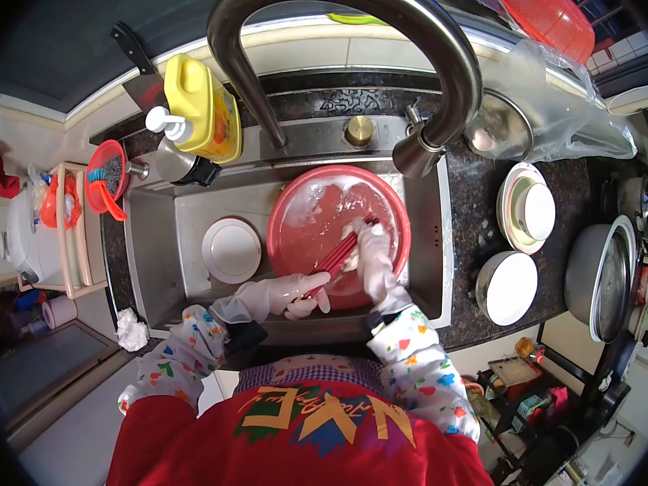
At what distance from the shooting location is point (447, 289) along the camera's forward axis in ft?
1.546

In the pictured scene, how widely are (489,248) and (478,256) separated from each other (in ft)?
0.106

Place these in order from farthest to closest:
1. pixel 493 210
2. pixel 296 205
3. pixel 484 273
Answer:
1. pixel 296 205
2. pixel 493 210
3. pixel 484 273

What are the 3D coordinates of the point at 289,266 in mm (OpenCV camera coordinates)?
(-83, 55, 590)

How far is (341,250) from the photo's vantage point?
469 millimetres

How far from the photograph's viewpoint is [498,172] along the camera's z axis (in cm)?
44.3

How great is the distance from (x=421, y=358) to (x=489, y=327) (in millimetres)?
298

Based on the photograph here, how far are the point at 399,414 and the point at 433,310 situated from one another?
13.27 inches

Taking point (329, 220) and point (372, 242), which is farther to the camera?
point (329, 220)

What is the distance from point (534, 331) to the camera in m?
1.167

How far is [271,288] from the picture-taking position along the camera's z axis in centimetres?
41.3

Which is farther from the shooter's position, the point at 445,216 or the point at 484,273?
the point at 445,216

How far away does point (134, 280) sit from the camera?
48.5 cm

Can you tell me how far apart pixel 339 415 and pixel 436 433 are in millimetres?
121

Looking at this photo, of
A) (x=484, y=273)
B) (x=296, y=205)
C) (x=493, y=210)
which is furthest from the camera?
(x=296, y=205)

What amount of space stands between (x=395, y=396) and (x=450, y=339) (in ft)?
0.756

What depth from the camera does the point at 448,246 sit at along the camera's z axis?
46.2 centimetres

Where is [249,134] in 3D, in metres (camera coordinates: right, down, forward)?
(-0.150, -0.214, 0.444)

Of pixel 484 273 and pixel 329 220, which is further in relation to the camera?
pixel 329 220

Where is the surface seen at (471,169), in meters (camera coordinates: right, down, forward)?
(0.311, -0.155, 0.441)

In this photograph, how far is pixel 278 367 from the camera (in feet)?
1.342

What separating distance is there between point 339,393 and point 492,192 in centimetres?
49.6

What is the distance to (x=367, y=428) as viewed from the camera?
19.4cm
